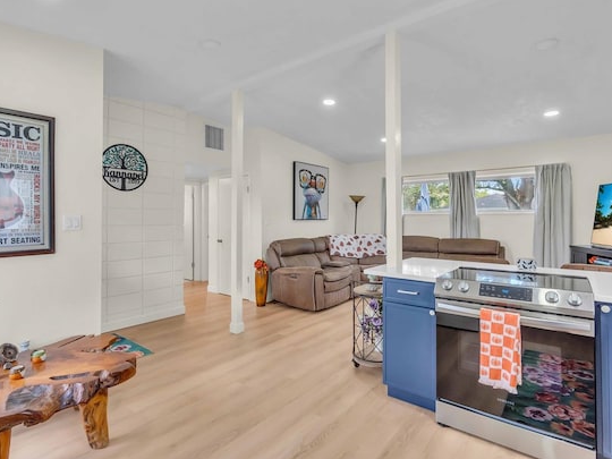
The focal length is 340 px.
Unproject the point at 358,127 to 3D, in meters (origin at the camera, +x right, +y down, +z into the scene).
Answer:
(0.76, -1.48, 4.95)

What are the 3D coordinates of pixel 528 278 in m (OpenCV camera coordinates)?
(1.31, 0.29, 2.02)

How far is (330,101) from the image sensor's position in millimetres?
4072

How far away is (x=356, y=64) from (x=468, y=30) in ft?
3.15

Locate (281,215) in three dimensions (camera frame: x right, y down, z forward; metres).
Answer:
(-0.39, -0.22, 5.44)

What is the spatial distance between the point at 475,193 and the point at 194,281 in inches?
213

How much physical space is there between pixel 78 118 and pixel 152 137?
1518mm

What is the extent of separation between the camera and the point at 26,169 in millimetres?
2404

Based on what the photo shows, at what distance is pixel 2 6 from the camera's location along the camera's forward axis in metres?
2.17

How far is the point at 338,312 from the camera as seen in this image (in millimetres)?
4609

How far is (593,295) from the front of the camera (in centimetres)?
165

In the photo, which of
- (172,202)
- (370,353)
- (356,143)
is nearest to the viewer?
(370,353)

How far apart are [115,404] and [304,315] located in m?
2.49

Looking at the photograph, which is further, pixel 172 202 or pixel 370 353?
pixel 172 202

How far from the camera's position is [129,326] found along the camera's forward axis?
3.91 meters

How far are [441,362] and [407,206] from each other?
4698 millimetres

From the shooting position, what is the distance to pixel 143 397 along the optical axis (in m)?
2.37

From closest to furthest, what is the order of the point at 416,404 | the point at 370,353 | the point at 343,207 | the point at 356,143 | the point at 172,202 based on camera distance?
1. the point at 416,404
2. the point at 370,353
3. the point at 172,202
4. the point at 356,143
5. the point at 343,207

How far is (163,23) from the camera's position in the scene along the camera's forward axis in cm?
249

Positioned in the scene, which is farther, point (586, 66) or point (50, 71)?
point (586, 66)

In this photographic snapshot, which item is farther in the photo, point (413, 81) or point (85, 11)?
point (413, 81)

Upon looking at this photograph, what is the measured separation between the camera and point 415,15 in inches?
96.5

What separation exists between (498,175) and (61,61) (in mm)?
5786
